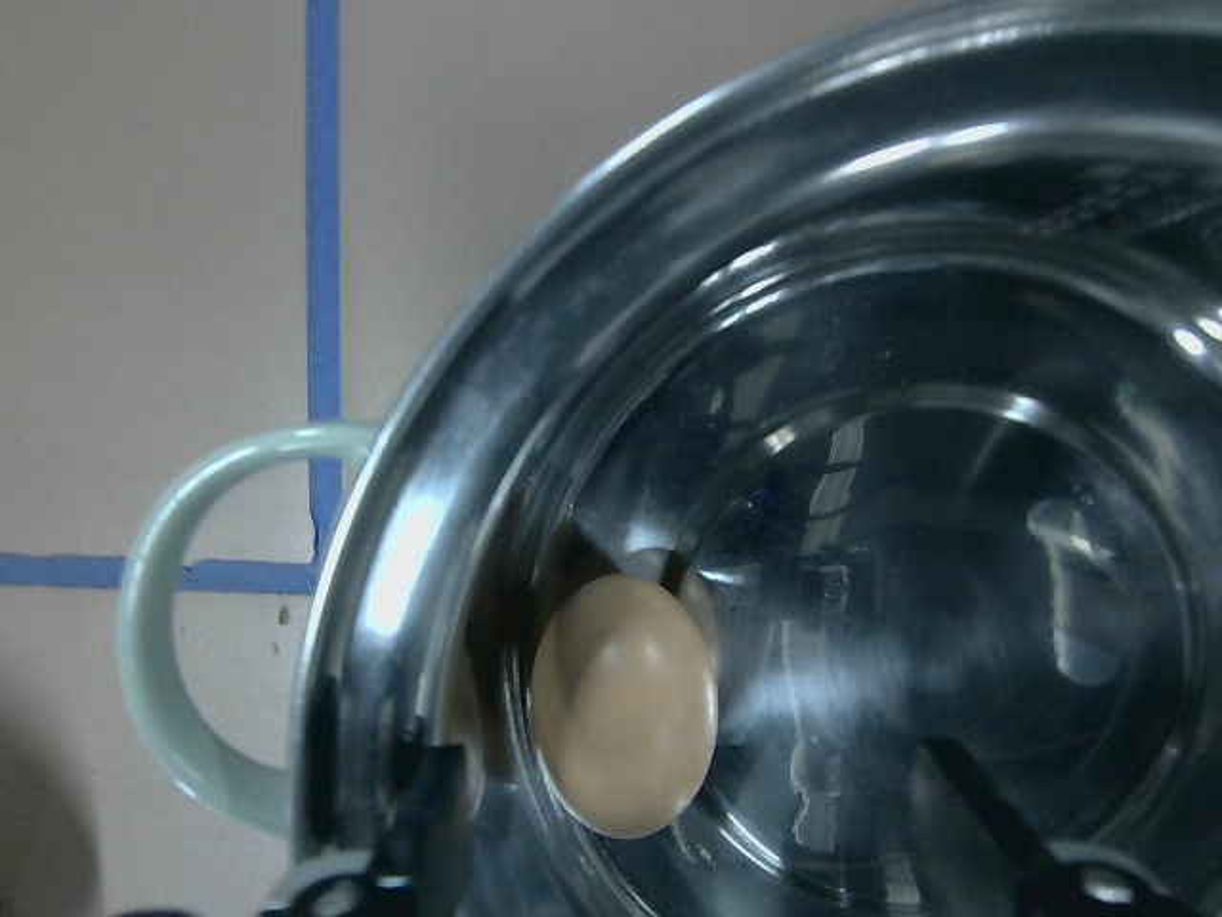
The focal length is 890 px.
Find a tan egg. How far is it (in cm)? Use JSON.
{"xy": [621, 679], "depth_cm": 18.8}
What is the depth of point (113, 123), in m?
0.26
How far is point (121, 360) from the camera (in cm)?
26.8
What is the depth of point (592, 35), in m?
0.25
